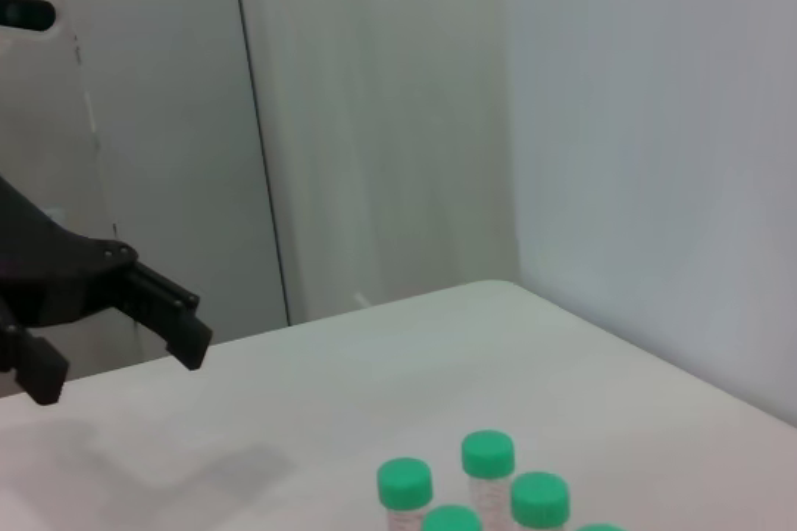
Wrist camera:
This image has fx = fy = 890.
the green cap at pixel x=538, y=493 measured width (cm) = 2.1
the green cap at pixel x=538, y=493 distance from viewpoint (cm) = 33.7
